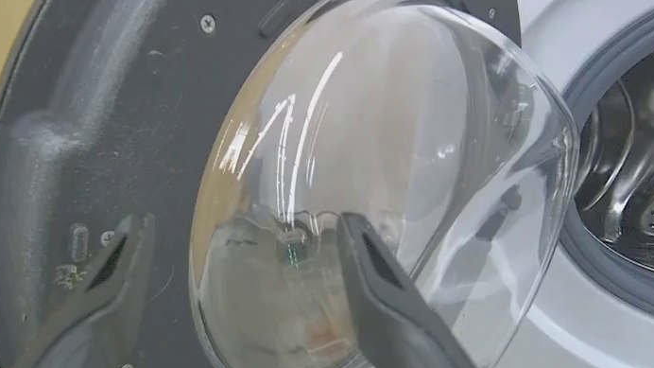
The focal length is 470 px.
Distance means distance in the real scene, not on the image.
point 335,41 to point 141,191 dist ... 12.7 cm
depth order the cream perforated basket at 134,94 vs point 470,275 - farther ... Not in the image
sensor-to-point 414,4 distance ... 29.5 cm
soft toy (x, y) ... No soft toy visible
